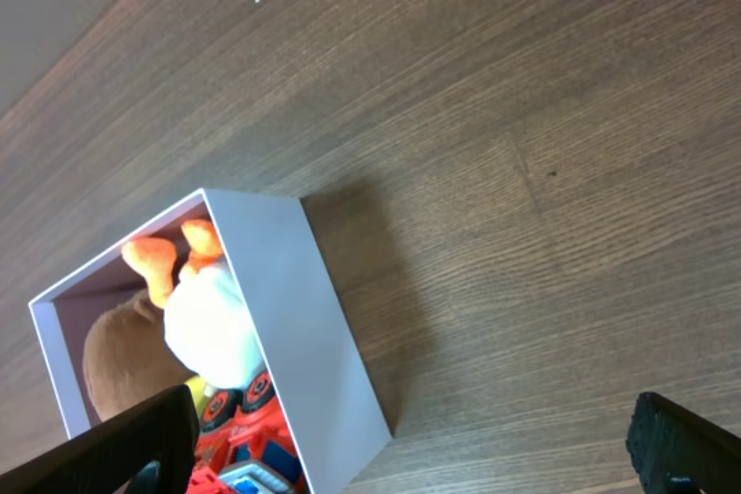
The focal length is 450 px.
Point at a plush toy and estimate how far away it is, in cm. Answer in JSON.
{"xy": [210, 336], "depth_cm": 28.3}
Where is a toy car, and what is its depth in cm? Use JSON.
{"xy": [247, 453], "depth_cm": 26.4}
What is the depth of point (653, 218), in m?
0.254
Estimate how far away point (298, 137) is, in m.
0.341
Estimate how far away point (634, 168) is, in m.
0.257
